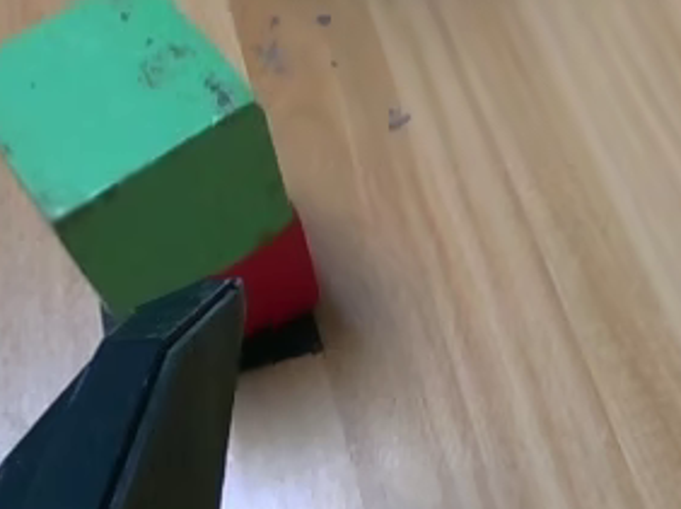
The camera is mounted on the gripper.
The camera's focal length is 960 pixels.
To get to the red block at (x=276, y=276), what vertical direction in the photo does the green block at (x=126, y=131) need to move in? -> Down
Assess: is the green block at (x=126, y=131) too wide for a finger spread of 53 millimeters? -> Nope
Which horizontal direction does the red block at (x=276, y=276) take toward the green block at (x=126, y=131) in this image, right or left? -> Left
